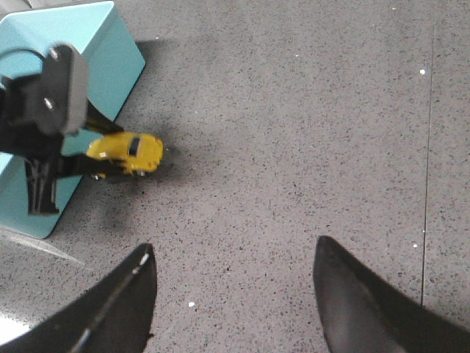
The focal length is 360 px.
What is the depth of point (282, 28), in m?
0.51
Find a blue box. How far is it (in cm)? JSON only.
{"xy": [114, 47], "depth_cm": 49.6}
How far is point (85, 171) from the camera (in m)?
0.36
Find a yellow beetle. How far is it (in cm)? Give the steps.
Pixel: (137, 152)
Endpoints: (89, 147), (161, 157)
Apparent size = sqrt((161 - 89)**2 + (157 - 147)**2) = 73 px
Real size ~ 8.2 cm
Distance = focal length * real size / apparent size = 360 * 8.2 / 73 = 40.4 cm
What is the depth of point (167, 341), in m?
0.33
